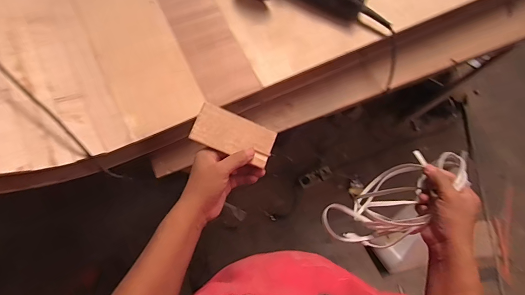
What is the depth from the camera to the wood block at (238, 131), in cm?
52.9
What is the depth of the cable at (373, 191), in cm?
61.1
